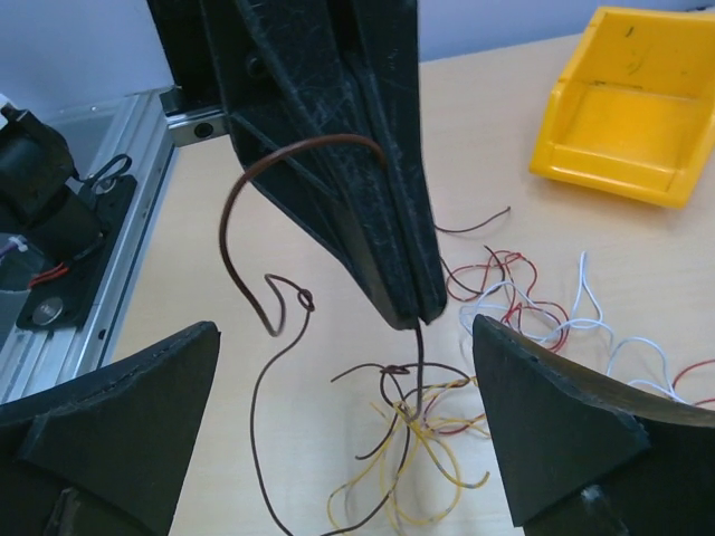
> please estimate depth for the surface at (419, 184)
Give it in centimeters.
Approx. 10.7 centimeters
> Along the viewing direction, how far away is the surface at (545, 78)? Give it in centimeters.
Approx. 48.5 centimeters
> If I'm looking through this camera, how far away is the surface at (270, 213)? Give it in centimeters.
Approx. 44.2 centimeters
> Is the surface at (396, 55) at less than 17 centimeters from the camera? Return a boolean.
True
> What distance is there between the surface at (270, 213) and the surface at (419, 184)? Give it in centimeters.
Approx. 35.2 centimeters
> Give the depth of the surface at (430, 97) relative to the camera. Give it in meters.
Approx. 0.504 meters
